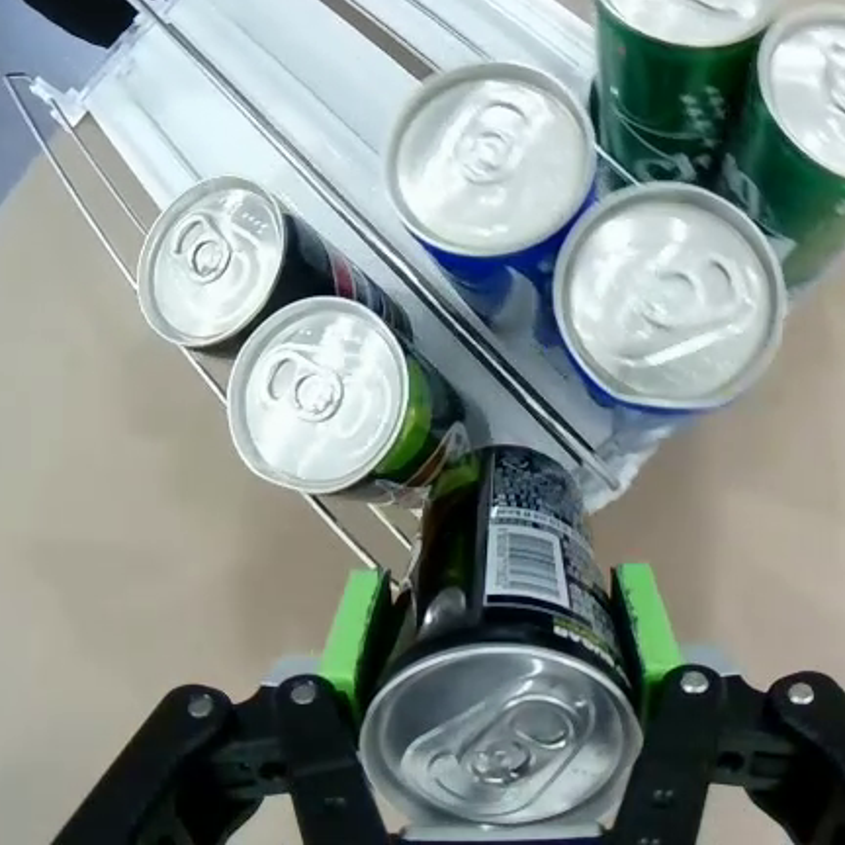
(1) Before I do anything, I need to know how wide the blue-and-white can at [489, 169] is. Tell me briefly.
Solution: Probably around 5.1 cm.
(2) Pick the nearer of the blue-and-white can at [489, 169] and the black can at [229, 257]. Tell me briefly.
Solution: I'd say the blue-and-white can.
